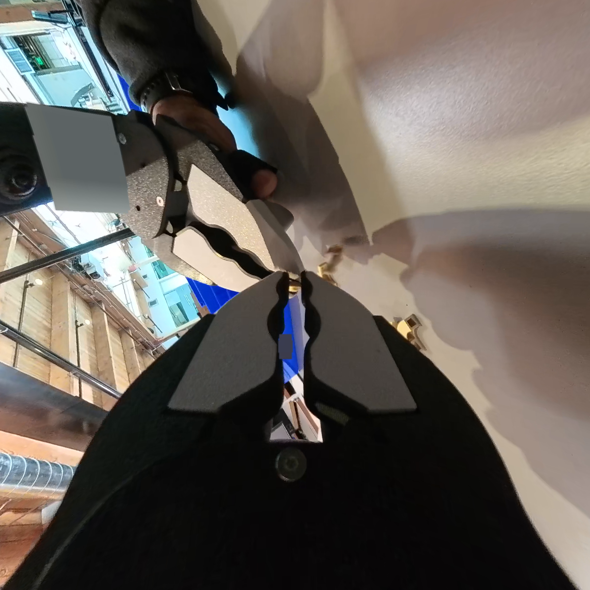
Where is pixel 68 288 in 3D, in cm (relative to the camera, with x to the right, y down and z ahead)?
(-443.6, -12.9, 483.9)

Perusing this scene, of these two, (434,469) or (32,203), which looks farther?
(32,203)

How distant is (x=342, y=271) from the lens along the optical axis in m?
0.198

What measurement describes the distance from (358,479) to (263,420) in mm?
36

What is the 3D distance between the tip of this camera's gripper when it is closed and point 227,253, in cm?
4.9

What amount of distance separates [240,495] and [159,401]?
33 mm

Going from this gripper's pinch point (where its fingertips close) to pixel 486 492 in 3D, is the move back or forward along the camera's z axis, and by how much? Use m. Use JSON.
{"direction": "back", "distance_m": 0.094}

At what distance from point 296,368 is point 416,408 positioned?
470 millimetres

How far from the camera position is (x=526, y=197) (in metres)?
0.080

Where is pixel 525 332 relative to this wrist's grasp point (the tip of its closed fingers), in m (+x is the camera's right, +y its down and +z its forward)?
(0.094, 0.026, -0.043)

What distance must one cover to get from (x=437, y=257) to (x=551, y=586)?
0.347 feet

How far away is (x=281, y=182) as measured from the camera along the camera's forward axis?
0.708 ft

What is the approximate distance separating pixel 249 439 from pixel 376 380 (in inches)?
2.00

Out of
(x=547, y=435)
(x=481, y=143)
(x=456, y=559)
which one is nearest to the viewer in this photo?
(x=456, y=559)

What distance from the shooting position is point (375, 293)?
0.173 metres

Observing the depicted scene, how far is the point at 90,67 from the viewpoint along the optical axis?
3453 mm

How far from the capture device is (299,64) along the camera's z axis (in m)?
0.136

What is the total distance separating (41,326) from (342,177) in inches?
225.31

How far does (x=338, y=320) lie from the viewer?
92 millimetres

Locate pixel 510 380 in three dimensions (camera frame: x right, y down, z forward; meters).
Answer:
(0.100, 0.040, 0.115)

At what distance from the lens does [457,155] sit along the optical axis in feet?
0.301

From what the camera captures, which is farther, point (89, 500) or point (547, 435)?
point (547, 435)

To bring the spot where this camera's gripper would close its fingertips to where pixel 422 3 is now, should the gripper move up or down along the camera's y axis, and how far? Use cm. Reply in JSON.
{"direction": "up", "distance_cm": 8.4}

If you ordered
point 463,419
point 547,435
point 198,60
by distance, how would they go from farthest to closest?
point 198,60 > point 547,435 > point 463,419

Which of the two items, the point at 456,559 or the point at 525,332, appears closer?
the point at 456,559

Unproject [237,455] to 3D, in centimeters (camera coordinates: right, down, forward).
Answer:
(-1.2, 3.2, 5.0)

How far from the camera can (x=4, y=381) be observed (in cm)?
188.3
